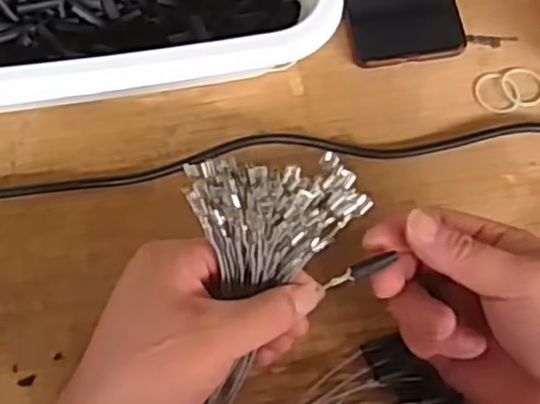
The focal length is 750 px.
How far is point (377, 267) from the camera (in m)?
0.383
